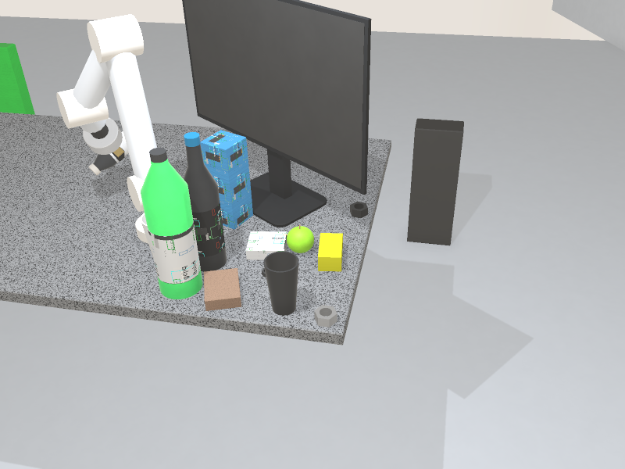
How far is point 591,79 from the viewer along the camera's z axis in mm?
4608

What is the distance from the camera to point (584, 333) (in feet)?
8.203

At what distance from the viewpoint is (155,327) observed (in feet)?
8.481

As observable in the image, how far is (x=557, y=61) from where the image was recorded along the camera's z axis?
4918 millimetres

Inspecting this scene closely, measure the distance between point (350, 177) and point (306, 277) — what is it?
230 mm

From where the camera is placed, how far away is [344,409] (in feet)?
7.290

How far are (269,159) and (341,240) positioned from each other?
0.313m

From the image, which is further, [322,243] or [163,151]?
[322,243]

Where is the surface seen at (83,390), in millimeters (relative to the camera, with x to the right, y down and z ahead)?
(-815, 554, 2323)

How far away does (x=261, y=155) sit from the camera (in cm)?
183.0

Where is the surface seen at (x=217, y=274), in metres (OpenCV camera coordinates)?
(-0.195, 0.083, 1.341)

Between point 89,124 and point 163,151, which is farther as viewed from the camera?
point 89,124

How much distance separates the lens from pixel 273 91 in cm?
145.0

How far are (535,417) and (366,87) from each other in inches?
56.76

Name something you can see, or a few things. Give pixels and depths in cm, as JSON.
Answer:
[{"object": "bottle", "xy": [171, 228], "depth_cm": 122.5}]

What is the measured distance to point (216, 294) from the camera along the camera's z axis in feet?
4.230

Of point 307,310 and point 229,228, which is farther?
point 229,228

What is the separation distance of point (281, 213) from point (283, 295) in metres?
0.360
